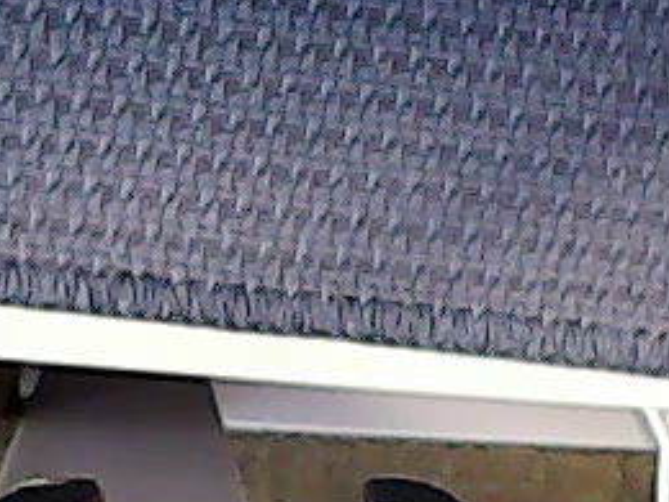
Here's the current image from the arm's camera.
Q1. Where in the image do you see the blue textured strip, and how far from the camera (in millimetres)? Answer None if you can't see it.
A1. (99, 24), 341 mm

